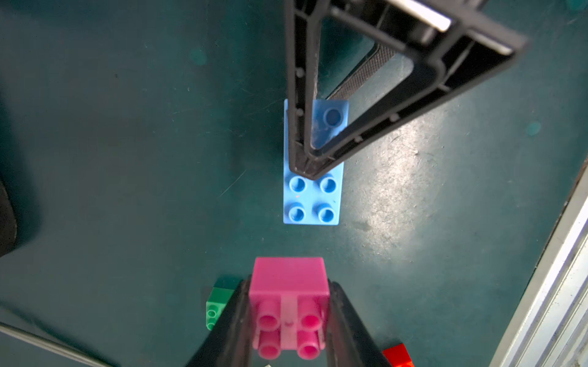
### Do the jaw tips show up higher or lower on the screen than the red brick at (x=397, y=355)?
higher

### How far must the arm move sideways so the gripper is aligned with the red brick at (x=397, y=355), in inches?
right by 4.8 in

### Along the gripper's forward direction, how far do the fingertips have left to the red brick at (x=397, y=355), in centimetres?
6.1 cm

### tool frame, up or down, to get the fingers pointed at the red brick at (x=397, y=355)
down

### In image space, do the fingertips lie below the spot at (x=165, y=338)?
no

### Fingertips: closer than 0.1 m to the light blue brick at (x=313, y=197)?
yes

